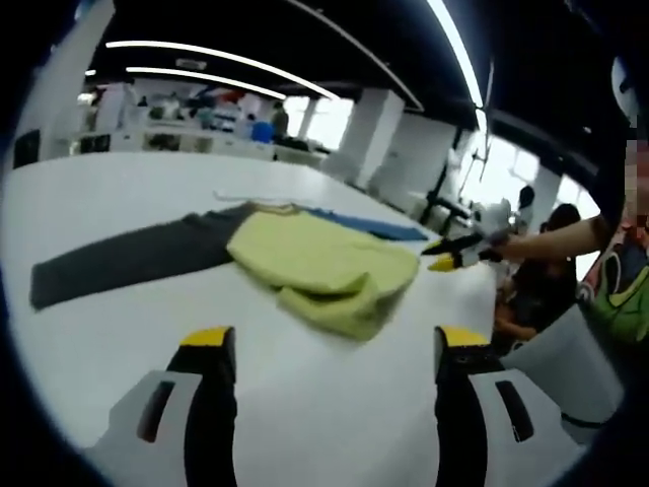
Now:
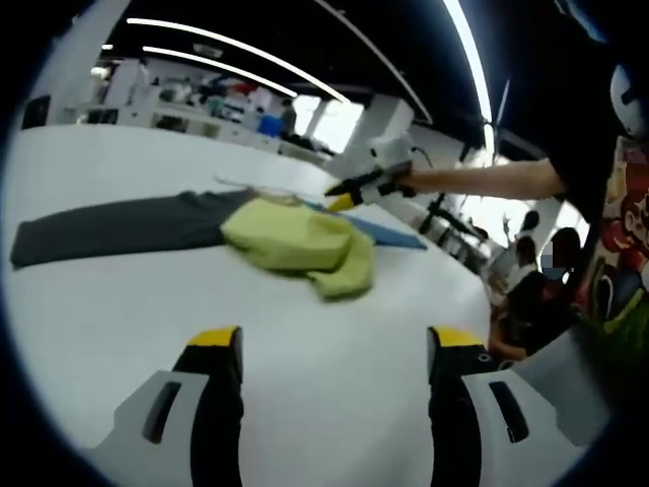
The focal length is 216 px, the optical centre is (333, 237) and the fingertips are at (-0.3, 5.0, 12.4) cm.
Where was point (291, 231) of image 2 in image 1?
[293, 241]
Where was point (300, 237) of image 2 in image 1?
[303, 247]
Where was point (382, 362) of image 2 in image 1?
[389, 361]
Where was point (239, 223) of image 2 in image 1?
[243, 240]
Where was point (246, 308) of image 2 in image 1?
[252, 325]
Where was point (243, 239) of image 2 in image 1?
[249, 256]
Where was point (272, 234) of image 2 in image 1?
[275, 247]
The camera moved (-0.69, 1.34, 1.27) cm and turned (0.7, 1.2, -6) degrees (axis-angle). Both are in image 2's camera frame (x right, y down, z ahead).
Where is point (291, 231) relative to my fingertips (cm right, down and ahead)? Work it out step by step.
Match in image 1: (293, 241)
Lens distortion: small
With the camera's turn undone = (293, 241) rotated by (-0.7, -1.2, 6) degrees = (288, 239)
Disparity in y = 239 − 231 = 8 px, too small to triangulate
Depth by eye ≈ 33.0 cm
Right of the camera = (x − centre x) × depth ÷ focal length = (291 − 333) × 33.0 ÷ 216 = -6.4 cm
Down from the camera = (y − centre y) × depth ÷ focal length = (231 − 237) × 33.0 ÷ 216 = -0.9 cm
Offset = (right, down, depth) − fingertips = (-6.4, -0.9, 33.0) − (-0.3, 5.0, 12.4) = (-6.1, -5.9, 20.6) cm
Would the fingertips close on that exact spot? no
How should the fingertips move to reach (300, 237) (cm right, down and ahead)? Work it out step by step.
Match in image 1: (303, 247)
Lens distortion: small
With the camera's turn undone = (303, 247) rotated by (-0.7, -1.2, 6) degrees = (297, 246)
Disparity in y = 246 − 237 = 9 px, too small to triangulate
Depth by eye ≈ 32.4 cm
Right of the camera = (x − centre x) × depth ÷ focal length = (300 − 333) × 32.4 ÷ 216 = -5.0 cm
Down from the camera = (y − centre y) × depth ÷ focal length = (237 − 237) × 32.4 ÷ 216 = 0.0 cm
Offset = (right, down, depth) − fingertips = (-5.0, 0.0, 32.4) − (-0.3, 5.0, 12.4) = (-4.7, -5.0, 20.0) cm
Would the fingertips close on that exact spot? no
